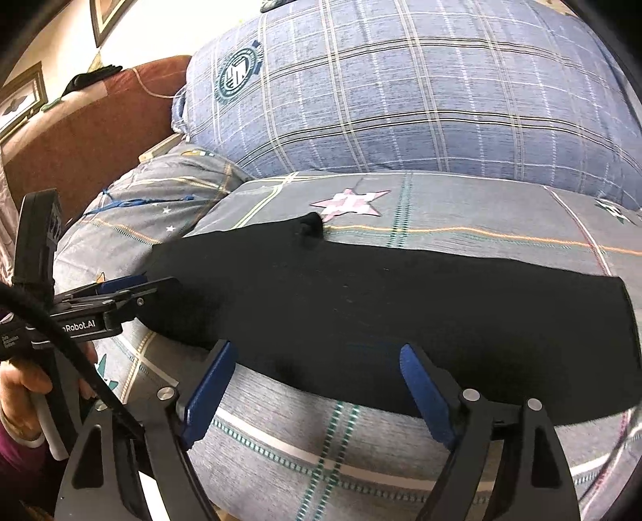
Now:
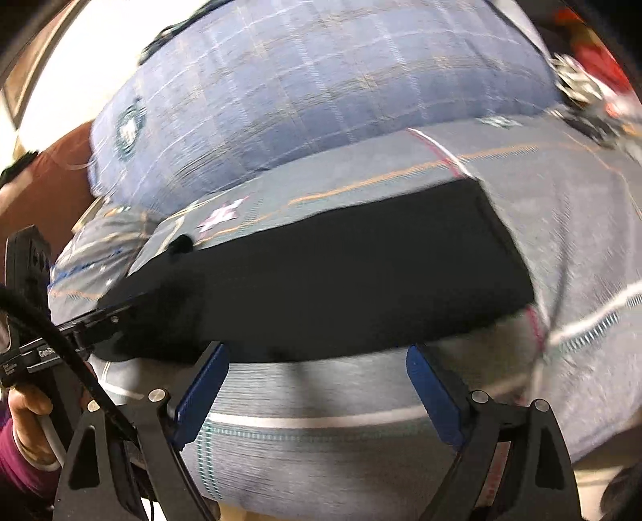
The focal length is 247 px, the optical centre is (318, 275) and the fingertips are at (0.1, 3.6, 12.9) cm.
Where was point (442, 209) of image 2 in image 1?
[600, 301]
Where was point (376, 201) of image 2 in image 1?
[544, 267]
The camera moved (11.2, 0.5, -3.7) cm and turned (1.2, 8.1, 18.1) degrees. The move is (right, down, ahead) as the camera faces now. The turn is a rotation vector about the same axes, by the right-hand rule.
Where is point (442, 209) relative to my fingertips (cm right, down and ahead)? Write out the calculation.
In image 1: (600, 301)
Lens distortion: too large to triangulate
Depth ≈ 16.2 cm
Right of the camera ≈ 9.2 cm
Down from the camera ≈ -4.9 cm
From the fingertips = (right, down, depth) - fingertips = (9.2, -4.9, 16.2) - (0.1, 3.6, 12.9) = (9.1, -8.5, 3.3) cm
Is that point where the fingertips would close? no
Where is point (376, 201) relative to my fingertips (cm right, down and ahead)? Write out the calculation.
In image 1: (544, 267)
Lens distortion: too large to triangulate
Depth ≈ 20.1 cm
Right of the camera ≈ 4.9 cm
Down from the camera ≈ -6.3 cm
From the fingertips = (right, down, depth) - fingertips = (4.9, -6.3, 20.1) - (0.1, 3.6, 12.9) = (4.8, -9.9, 7.2) cm
Is that point where the fingertips would close? no
